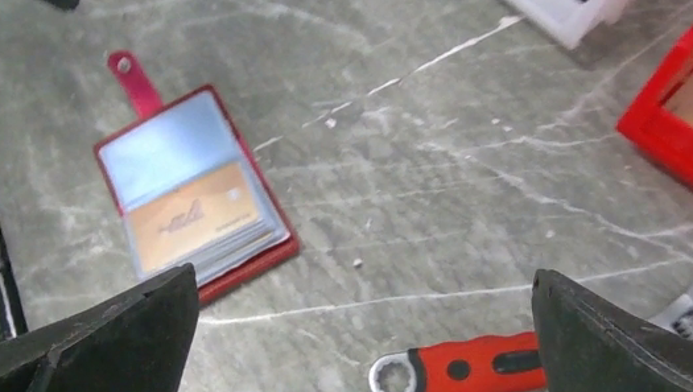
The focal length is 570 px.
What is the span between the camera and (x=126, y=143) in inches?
17.47

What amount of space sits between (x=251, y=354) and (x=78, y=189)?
0.625 feet

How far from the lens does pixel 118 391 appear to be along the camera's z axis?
0.352ft

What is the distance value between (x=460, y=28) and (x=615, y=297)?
23.6 centimetres

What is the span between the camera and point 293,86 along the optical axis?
45.4 centimetres

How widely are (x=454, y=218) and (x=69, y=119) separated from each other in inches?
12.46

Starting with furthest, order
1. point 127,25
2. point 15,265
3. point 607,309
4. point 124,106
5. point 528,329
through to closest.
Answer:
point 127,25, point 124,106, point 15,265, point 528,329, point 607,309

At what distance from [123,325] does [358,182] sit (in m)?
0.310

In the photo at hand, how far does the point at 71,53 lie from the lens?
19.71 inches

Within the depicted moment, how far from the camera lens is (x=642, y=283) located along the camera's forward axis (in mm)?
356

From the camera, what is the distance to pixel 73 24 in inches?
20.21

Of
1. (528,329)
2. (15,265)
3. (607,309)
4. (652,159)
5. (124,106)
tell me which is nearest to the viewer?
(607,309)

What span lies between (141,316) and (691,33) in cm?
35.2

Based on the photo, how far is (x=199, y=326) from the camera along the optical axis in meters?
0.389

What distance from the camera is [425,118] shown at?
0.427m

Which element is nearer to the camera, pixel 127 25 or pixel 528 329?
pixel 528 329

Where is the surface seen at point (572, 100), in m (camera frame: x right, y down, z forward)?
(0.167, -0.070, 0.414)

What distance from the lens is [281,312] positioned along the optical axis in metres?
0.384

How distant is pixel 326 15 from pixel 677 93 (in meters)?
0.276

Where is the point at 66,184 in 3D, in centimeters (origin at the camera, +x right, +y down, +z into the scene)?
(-21.2, -0.9, 45.0)

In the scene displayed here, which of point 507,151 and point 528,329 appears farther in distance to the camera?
point 507,151

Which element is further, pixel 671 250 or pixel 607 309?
pixel 671 250

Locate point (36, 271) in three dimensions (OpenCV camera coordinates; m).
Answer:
(-0.223, 0.055, 0.424)
